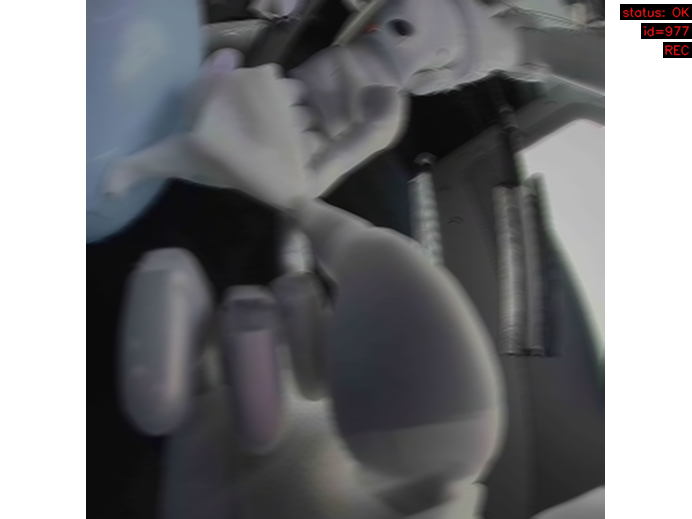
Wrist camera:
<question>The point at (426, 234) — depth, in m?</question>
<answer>2.17 m</answer>
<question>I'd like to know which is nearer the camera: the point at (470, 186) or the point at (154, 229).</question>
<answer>the point at (154, 229)</answer>
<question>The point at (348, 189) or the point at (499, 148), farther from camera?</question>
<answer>the point at (499, 148)</answer>
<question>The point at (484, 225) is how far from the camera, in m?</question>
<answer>1.63 m</answer>
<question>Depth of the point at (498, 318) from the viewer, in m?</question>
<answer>1.21 m</answer>
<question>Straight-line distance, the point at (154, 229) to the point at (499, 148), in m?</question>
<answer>2.84 m</answer>
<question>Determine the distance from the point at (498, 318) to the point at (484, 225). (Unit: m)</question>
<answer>0.74 m</answer>
